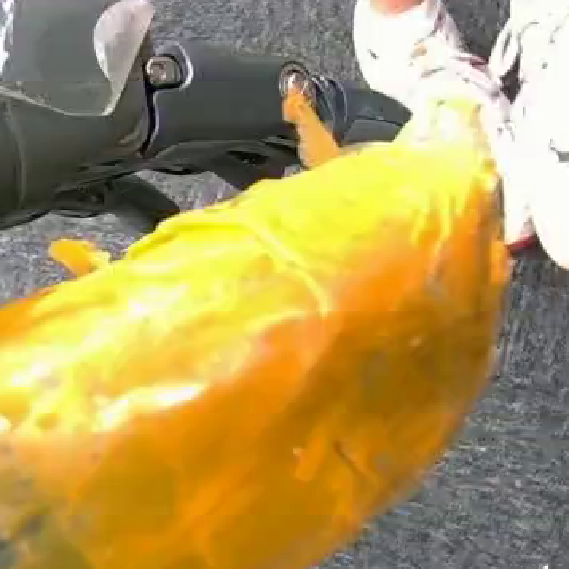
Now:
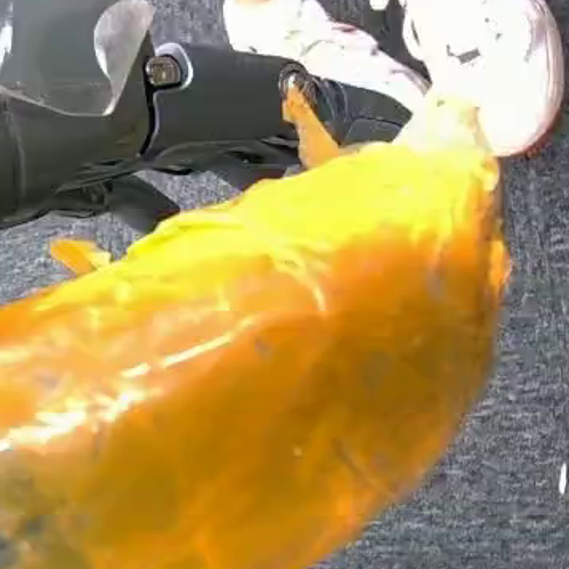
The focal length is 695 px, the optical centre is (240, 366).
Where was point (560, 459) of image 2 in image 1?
[545, 559]
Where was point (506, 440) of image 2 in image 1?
[497, 523]
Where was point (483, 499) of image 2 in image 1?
out of view
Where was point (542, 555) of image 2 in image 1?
out of view
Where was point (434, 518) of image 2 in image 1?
out of view
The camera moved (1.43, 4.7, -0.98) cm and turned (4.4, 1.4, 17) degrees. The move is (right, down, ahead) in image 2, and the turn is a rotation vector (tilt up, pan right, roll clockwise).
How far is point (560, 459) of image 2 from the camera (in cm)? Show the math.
Same point in image 1: (545, 559)
Lens distortion: small
Corrected for the turn = (545, 559) rotated by (-4.4, -1.4, -17) degrees = (582, 517)
Disparity in y = 517 - 459 = 58 px
Pixels from centre = 517 - 366 = 151 px
Depth = (focal length * move down - pixels from centre * move ahead) / disparity = (695 * 4.7 - 151 * (-0.98)) / 58 = (3266.5 - (-147.98)) / 58 = 3414.48 / 58 = 58.9 cm
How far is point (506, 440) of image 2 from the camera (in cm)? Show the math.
Same point in image 1: (497, 523)
Lens distortion: small
Corrected for the turn = (497, 523) rotated by (-4.4, -1.4, -17) degrees = (525, 497)
Disparity in y = 497 - 440 = 57 px
Pixels from centre = 497 - 366 = 131 px
Depth = (focal length * move down - pixels from centre * move ahead) / disparity = (695 * 4.7 - 131 * (-0.98)) / 57 = (3266.5 - (-128.38)) / 57 = 3394.88 / 57 = 59.6 cm
